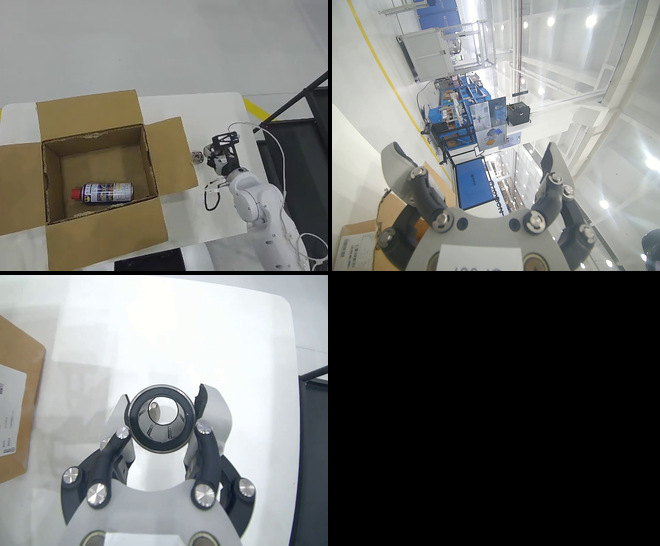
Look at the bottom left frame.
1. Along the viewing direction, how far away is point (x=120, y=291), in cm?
Its depth is about 26.4 cm.
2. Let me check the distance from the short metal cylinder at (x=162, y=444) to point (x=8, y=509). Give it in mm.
It's about 344 mm.
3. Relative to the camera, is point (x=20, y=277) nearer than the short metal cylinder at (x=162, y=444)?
No
